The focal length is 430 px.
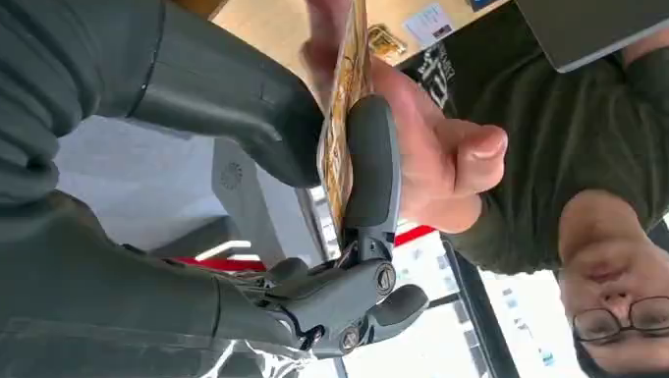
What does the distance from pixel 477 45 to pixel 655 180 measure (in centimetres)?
37.3

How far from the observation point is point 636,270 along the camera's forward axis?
0.53 meters

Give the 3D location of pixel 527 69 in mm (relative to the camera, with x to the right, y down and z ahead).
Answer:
(341, -212, 734)

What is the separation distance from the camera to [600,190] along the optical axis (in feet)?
2.15

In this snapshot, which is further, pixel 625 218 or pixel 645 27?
pixel 625 218

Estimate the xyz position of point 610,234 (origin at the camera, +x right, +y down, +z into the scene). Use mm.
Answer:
(395, 65, 586)

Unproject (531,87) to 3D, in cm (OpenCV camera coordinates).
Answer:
(34.7, -17.8, 72.9)

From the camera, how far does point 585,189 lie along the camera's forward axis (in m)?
0.67

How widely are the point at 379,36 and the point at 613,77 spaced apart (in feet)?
1.38

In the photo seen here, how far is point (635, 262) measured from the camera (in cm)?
53.1

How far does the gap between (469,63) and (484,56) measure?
0.099 ft

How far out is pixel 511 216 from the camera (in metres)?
0.73

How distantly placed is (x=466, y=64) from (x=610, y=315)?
1.603ft

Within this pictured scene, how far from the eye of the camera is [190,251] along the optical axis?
308.7cm

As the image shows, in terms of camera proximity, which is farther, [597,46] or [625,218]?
[625,218]

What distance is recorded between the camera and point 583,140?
2.242 feet

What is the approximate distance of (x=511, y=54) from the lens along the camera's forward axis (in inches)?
29.58

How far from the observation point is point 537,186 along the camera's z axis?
716mm

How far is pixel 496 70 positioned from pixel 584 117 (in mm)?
172

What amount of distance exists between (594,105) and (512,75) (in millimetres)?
146
